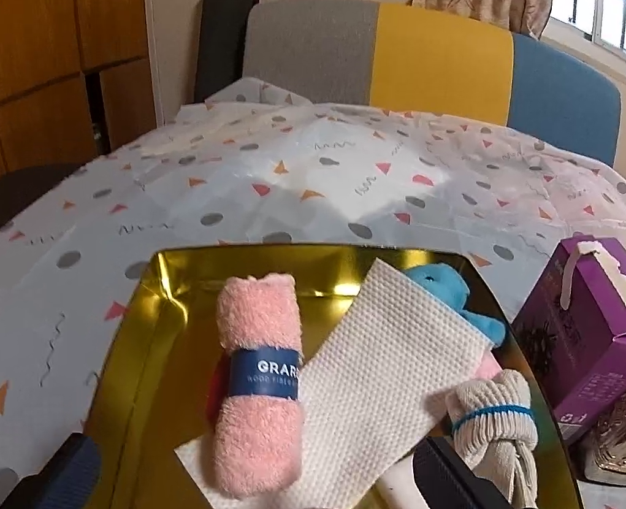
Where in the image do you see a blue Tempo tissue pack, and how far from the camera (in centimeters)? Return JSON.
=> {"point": null, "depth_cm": null}
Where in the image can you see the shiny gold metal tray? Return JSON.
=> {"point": [130, 375]}
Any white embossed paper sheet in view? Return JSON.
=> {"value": true}
